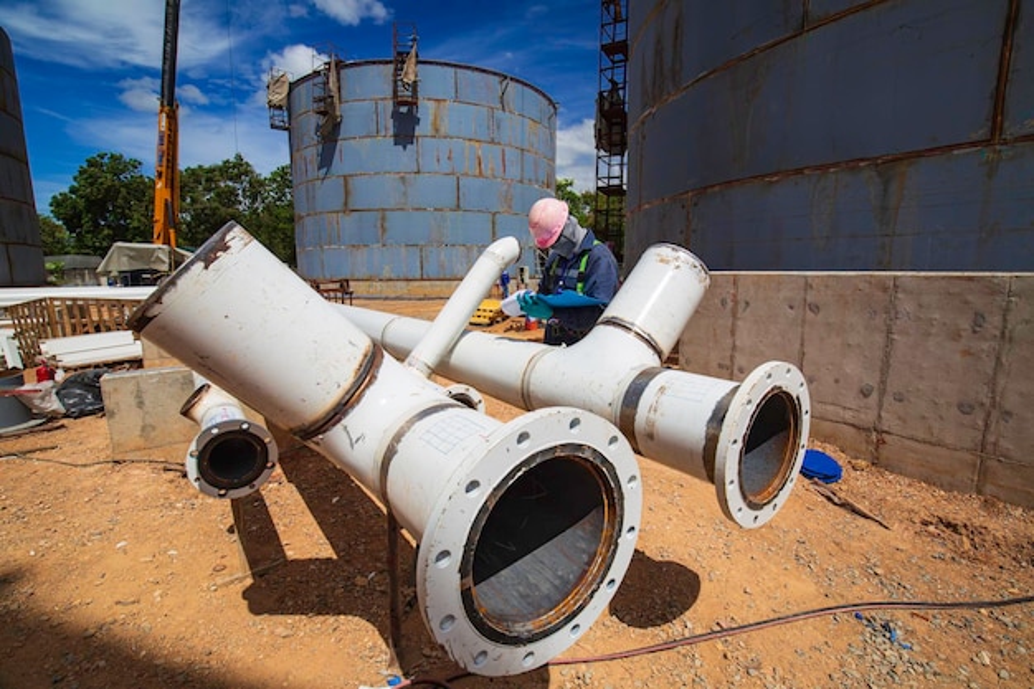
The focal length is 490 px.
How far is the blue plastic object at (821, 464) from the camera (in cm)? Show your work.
Endpoints: (802, 461), (843, 472)
Physical size ≈ 32.6 cm
Size in the image = √((843 − 802)² + (472 − 461)²) = 42 px
Distance from the camera = focal length × physical size ÷ size in the image = 490 × 32.6 ÷ 42 = 380.3 cm
